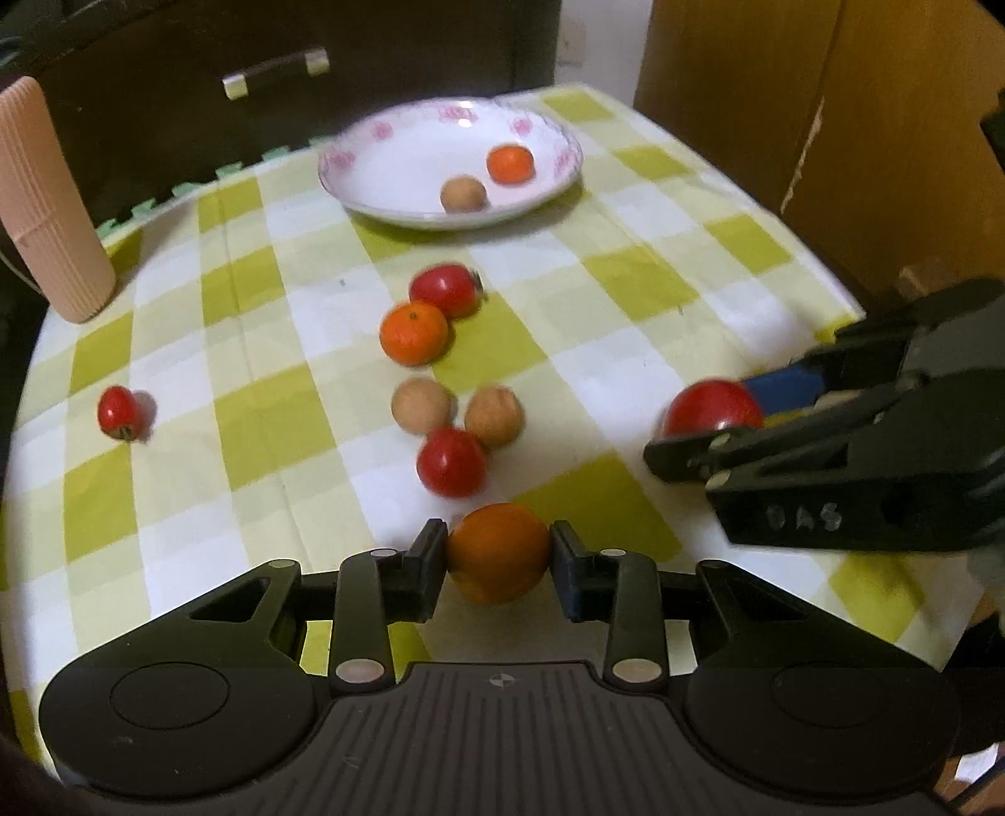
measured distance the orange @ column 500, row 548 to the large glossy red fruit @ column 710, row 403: 95 mm
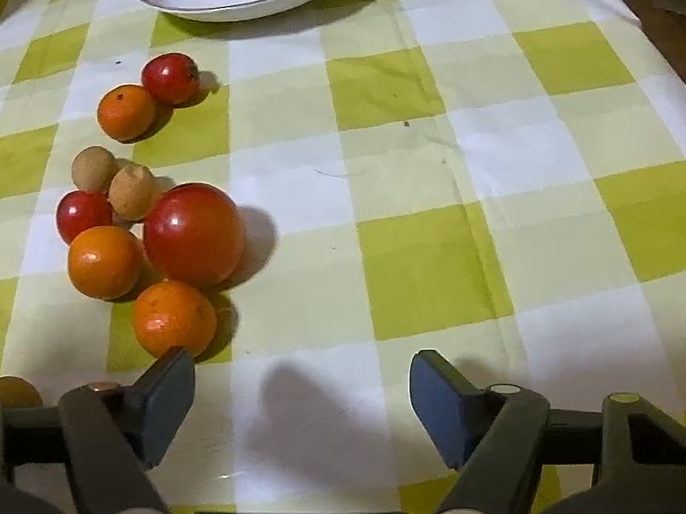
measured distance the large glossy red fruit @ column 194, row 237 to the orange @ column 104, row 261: 44 mm
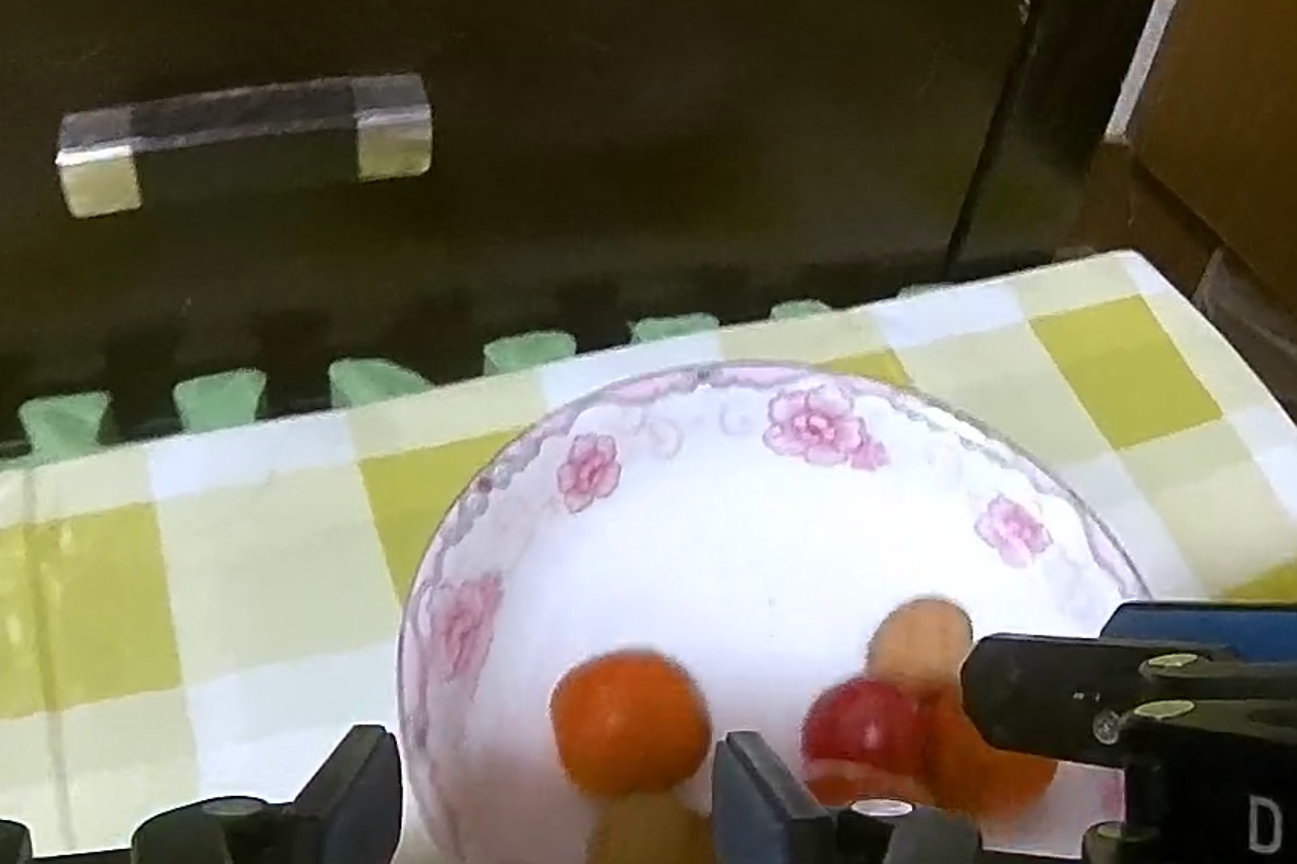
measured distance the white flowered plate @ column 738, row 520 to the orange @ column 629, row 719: 80 mm
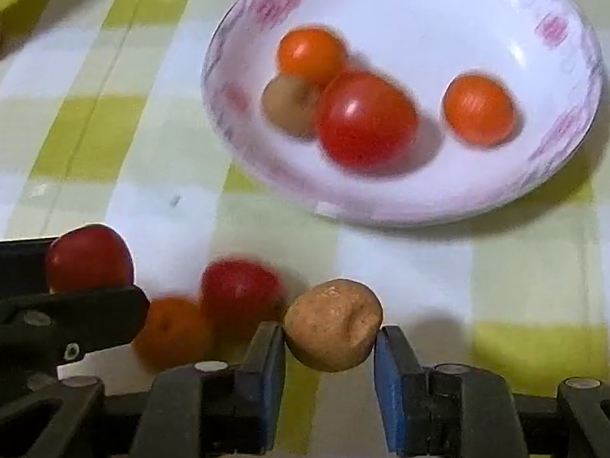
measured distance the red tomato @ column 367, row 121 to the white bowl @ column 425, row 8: 111 mm
